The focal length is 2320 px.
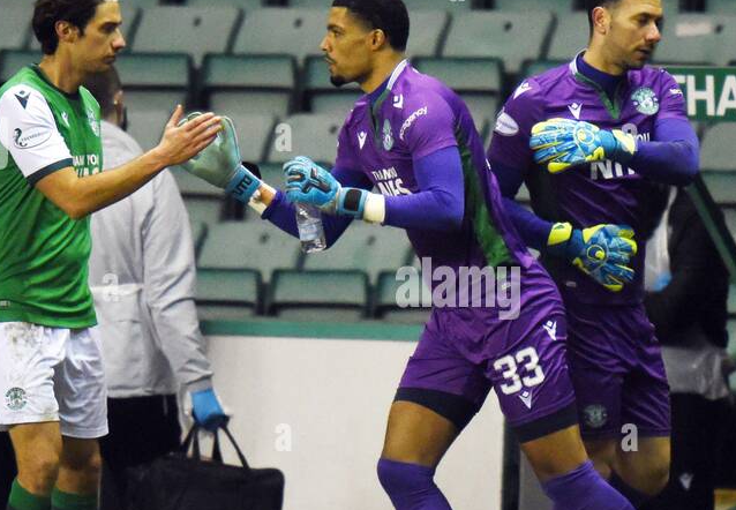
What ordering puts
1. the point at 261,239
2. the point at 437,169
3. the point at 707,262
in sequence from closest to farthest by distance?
the point at 437,169 < the point at 707,262 < the point at 261,239

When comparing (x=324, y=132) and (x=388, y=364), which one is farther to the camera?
(x=324, y=132)

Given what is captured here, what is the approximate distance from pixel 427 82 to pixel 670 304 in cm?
167

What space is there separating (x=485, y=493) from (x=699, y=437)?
0.86 meters

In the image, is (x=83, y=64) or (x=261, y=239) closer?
(x=83, y=64)

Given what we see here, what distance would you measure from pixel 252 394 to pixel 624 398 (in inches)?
79.1

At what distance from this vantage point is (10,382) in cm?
716

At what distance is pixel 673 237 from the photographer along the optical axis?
8.30 m

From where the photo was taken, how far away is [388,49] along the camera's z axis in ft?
23.2

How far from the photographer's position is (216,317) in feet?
30.2

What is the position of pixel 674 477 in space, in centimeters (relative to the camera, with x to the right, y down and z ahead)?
(110, 80, 830)

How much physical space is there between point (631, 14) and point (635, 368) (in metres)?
1.11

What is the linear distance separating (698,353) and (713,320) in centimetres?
13

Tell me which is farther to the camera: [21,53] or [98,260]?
[21,53]

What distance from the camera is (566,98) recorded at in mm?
7290

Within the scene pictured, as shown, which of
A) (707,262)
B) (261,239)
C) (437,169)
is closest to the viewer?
(437,169)

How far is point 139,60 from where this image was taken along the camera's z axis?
41.4 ft

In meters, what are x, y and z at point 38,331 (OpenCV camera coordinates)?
(-1.02, 0.24, 7.23)

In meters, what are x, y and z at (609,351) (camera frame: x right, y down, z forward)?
(0.76, 0.30, 7.24)

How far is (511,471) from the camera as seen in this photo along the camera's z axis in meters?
8.63

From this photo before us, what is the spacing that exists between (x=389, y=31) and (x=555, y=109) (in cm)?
61

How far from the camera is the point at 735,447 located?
9.74 meters

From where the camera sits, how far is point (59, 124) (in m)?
7.29
